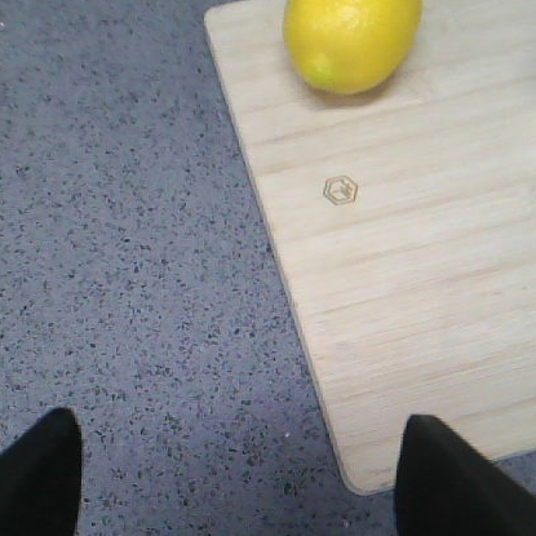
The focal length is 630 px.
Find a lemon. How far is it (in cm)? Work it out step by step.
Pixel: (348, 39)
Edge pixels: (286, 42), (412, 42)
Apparent size = 412 − 286 = 126 px
Physical size ≈ 6.2 cm
Depth = focal length × physical size / apparent size = 630 × 6.2 / 126 = 31.0 cm
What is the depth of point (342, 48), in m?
0.301
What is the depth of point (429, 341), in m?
0.287
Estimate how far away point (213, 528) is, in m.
0.273
